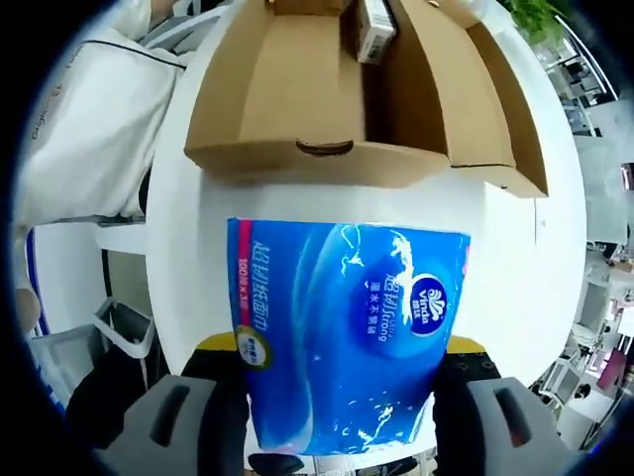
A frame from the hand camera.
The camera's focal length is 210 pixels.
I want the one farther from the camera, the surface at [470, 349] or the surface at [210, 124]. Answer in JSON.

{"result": "surface at [210, 124]"}

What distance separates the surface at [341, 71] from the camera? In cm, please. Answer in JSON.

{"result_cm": 17.6}

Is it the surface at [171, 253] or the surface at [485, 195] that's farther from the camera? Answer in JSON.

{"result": "surface at [485, 195]"}

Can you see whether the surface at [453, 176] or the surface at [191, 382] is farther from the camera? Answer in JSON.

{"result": "surface at [453, 176]"}

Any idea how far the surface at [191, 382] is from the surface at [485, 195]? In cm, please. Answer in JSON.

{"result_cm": 32.1}

